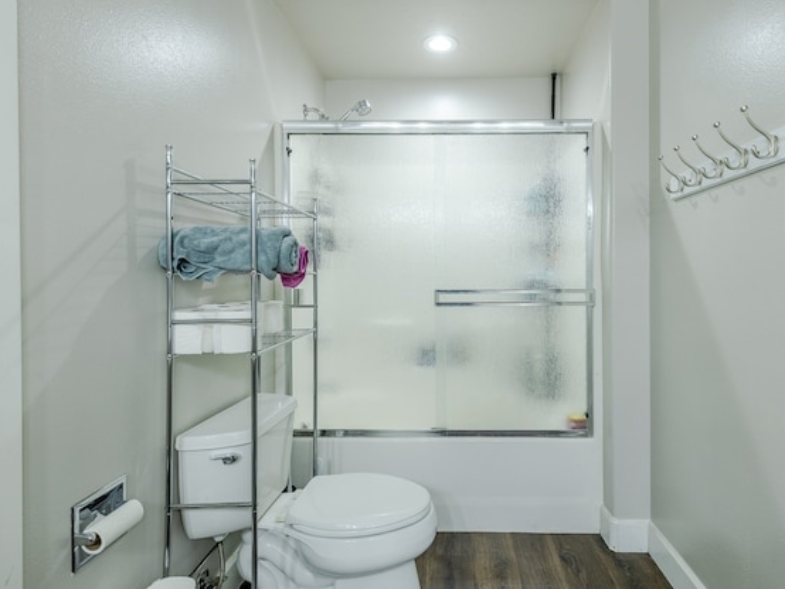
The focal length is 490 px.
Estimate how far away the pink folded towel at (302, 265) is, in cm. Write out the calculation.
Edge pixels: (308, 250), (284, 287)
Real span ≈ 14.4 cm
Span in pixels = √((308 − 284)² + (287 − 250)²) = 44 px
Depth = focal length × real span / span in pixels = 490 × 14.4 / 44 = 160.4 cm
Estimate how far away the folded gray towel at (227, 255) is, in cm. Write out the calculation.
Edge pixels: (157, 255), (298, 249)
Real span ≈ 38.7 cm
Span in pixels = √((298 − 157)² + (255 − 249)²) = 141 px
Depth = focal length × real span / span in pixels = 490 × 38.7 / 141 = 134.5 cm
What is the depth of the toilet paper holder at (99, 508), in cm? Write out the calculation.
Edge pixels: (125, 476), (71, 571)
Real span ≈ 23.9 cm
Span in pixels = √((125 − 71)² + (571 − 476)²) = 109 px
Depth = focal length × real span / span in pixels = 490 × 23.9 / 109 = 107.4 cm
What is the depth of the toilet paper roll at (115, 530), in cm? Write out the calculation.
Edge pixels: (82, 549), (141, 502)
Real span ≈ 16.5 cm
Span in pixels = √((141 − 82)² + (549 − 502)²) = 75 px
Depth = focal length × real span / span in pixels = 490 × 16.5 / 75 = 107.8 cm
